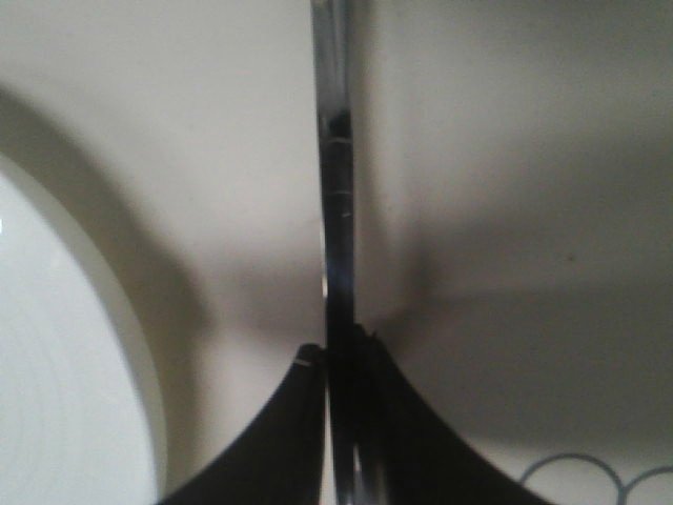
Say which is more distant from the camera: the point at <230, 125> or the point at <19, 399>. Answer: The point at <19, 399>.
